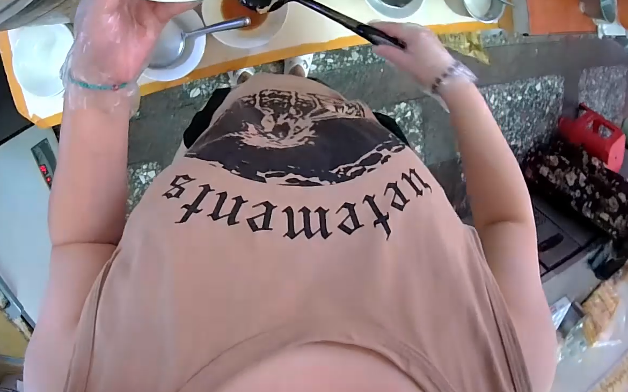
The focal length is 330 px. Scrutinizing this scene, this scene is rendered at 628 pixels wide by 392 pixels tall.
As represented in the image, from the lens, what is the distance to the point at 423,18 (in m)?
0.738

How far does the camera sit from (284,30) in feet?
2.058

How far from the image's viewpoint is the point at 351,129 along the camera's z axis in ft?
0.921

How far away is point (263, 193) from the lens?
0.730 feet

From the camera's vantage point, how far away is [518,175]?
361 millimetres

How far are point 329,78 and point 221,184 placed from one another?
1.216m

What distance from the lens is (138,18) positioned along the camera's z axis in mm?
215

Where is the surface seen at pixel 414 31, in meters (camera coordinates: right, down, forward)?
(0.142, -0.212, 0.385)

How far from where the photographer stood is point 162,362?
0.484 ft

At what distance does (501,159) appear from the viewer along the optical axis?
36.7cm

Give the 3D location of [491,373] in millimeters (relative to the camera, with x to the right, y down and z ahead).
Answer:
(119, 116, 169)

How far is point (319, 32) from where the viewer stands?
0.666 metres

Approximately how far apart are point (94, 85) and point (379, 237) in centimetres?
24.6

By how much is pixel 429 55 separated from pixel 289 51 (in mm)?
398

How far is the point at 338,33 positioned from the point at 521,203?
53.9cm

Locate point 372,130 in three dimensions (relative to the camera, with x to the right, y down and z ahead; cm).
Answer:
(5.2, -5.7, 28.5)

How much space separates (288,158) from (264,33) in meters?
0.499
